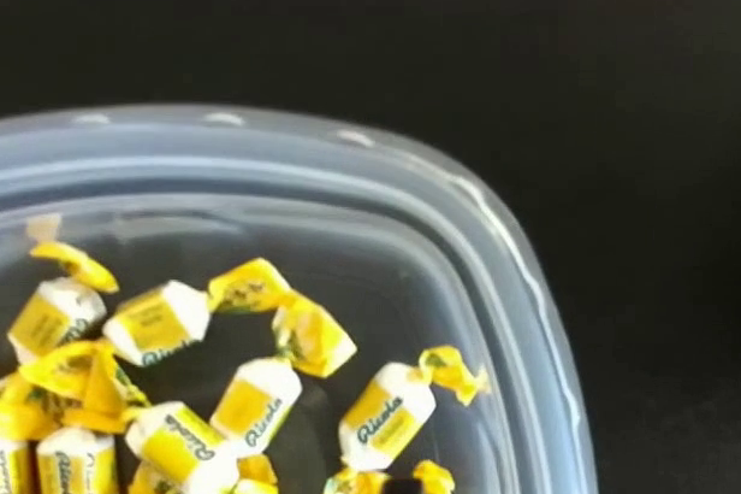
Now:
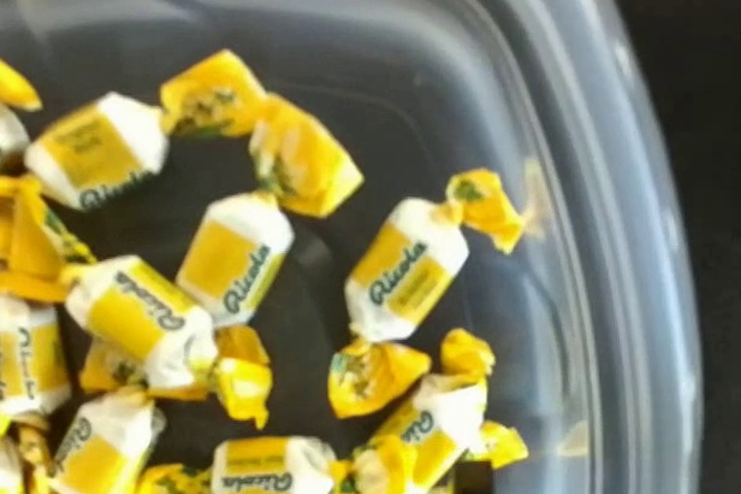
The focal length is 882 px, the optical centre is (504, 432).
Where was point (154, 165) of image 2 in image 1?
[199, 335]
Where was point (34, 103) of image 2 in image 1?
[113, 287]
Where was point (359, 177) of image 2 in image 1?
[353, 349]
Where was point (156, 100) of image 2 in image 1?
[205, 289]
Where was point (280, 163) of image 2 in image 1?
[295, 337]
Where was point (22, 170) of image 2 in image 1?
[100, 336]
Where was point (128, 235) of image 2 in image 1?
[176, 386]
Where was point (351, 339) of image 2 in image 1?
[342, 467]
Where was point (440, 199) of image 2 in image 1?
[415, 365]
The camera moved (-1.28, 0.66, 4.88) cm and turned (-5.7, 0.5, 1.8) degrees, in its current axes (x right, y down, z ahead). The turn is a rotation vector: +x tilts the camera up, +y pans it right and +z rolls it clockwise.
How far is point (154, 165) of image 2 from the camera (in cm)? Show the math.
In image 1: (199, 335)
Lens distortion: small
Without the rotation = (199, 335) rotated by (5.7, -0.5, -1.8) degrees = (181, 254)
Disparity in y = 254 - 165 = 89 px
Pixels from centre = 254 - 432 = -178 px
Depth = (focal length · move down - pixels from centre · move ahead) / disparity = (882 · 0.66 - (-178) · 4.88) / 89 = (582.12 - (-868.64)) / 89 = 1450.76 / 89 = 16.3 cm
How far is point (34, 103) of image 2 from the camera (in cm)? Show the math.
In image 1: (113, 287)
Lens distortion: small
Without the rotation = (113, 287) rotated by (5.7, -0.5, -1.8) degrees = (90, 207)
Disparity in y = 207 - 103 = 104 px
Pixels from centre = 207 - 432 = -225 px
Depth = (focal length · move down - pixels from centre · move ahead) / disparity = (882 · 0.66 - (-225) · 4.88) / 104 = (582.12 - (-1098)) / 104 = 1680.12 / 104 = 16.2 cm
